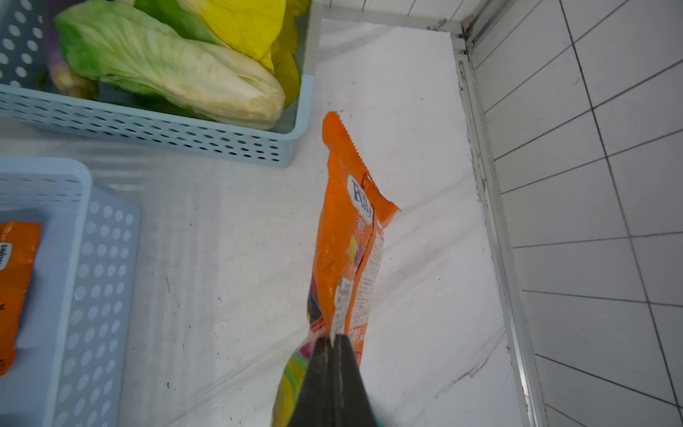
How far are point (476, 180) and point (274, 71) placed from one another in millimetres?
295

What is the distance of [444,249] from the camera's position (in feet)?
0.99

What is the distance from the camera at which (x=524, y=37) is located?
0.34 metres

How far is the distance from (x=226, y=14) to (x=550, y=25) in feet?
1.27

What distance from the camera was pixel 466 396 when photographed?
0.887ft

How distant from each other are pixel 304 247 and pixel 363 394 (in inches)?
8.25

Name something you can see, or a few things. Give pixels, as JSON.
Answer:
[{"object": "flat glossy orange candy bag", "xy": [347, 240]}]

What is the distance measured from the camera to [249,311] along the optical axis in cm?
24.8

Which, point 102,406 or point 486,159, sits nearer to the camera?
point 102,406

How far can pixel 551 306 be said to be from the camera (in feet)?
1.05

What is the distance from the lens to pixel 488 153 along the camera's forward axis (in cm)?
39.7

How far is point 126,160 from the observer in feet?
0.84

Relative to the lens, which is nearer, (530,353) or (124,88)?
(124,88)

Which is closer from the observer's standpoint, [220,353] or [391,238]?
[220,353]

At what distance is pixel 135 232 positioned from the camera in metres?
0.23

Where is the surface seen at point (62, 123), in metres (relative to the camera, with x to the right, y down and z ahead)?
(-0.255, -0.079, 0.225)

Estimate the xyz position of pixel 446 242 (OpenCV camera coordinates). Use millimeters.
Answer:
(146, 34, 305)

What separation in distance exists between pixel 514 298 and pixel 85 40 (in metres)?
0.54
